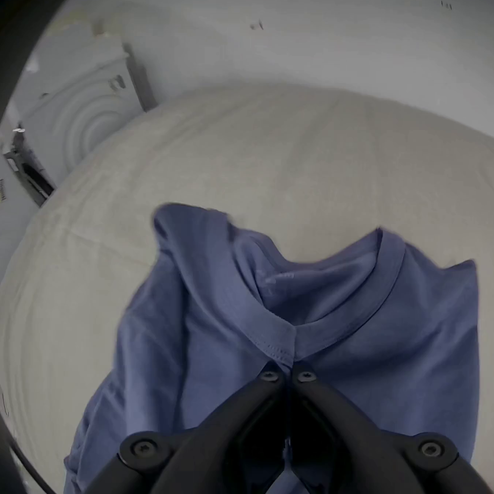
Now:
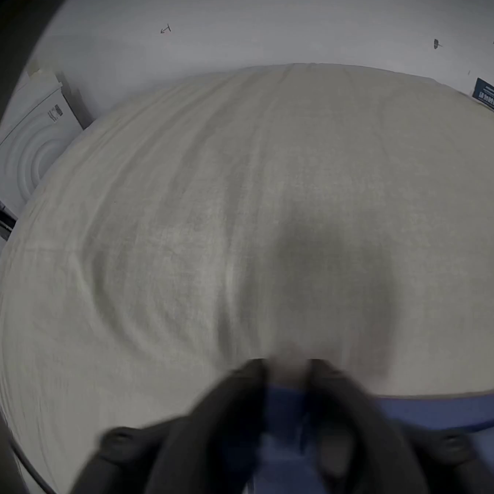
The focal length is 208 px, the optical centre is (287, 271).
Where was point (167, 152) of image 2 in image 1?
[336, 184]
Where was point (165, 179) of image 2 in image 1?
[358, 227]
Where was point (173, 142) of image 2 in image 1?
[335, 171]
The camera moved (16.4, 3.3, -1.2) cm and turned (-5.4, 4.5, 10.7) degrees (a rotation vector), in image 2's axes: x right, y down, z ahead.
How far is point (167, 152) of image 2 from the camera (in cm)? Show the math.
In image 1: (336, 184)
Lens distortion: too large to triangulate
Depth ~ 20.1 cm
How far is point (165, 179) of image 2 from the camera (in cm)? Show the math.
In image 1: (358, 227)
Lens distortion: too large to triangulate
Depth ~ 17.7 cm
